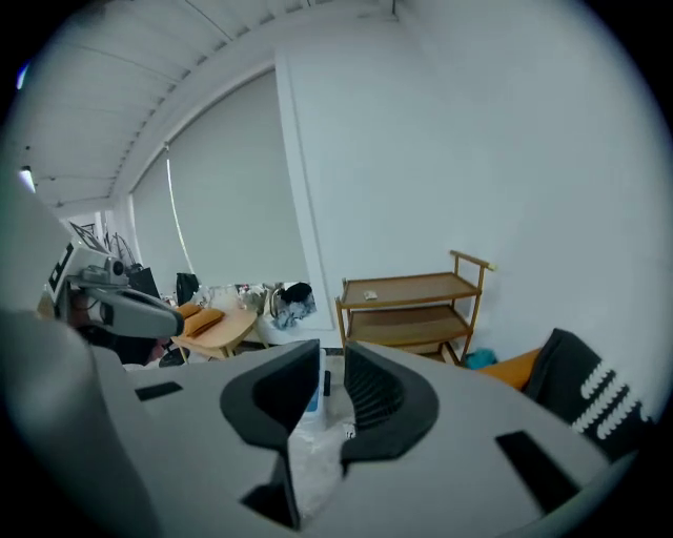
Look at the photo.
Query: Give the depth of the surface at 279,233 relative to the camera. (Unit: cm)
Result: 121.0 centimeters
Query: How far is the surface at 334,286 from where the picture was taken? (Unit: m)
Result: 1.065 meters
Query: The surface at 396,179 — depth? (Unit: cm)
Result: 81.2 centimeters
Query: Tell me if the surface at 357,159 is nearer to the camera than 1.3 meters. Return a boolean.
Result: true
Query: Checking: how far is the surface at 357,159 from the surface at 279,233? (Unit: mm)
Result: 780 millimeters
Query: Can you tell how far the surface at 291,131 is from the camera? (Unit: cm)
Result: 84.6 centimeters
